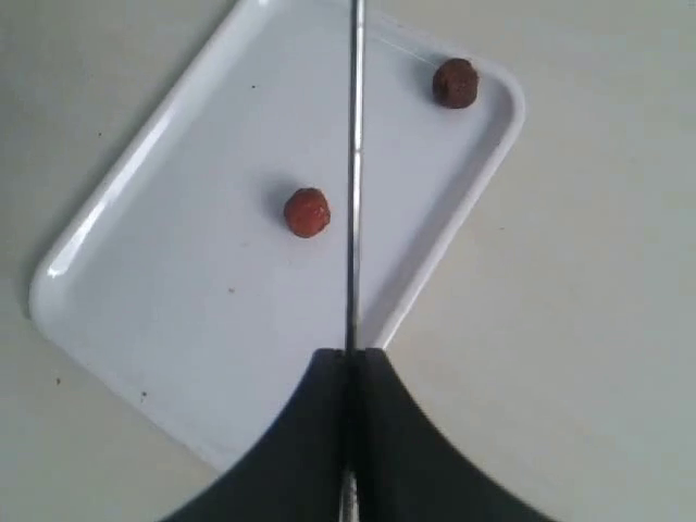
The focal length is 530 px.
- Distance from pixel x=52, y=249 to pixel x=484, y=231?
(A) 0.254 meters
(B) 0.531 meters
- (A) 0.254 meters
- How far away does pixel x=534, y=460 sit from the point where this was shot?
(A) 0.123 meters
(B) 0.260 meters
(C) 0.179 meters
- (B) 0.260 meters
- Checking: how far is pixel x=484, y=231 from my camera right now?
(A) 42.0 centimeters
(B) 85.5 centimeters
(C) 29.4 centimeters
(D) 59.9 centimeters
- (C) 29.4 centimeters
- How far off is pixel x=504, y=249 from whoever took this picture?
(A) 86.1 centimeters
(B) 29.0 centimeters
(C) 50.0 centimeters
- (B) 29.0 centimeters
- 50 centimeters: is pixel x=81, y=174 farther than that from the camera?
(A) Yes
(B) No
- (B) No
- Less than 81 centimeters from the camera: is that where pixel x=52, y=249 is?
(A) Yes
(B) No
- (A) Yes
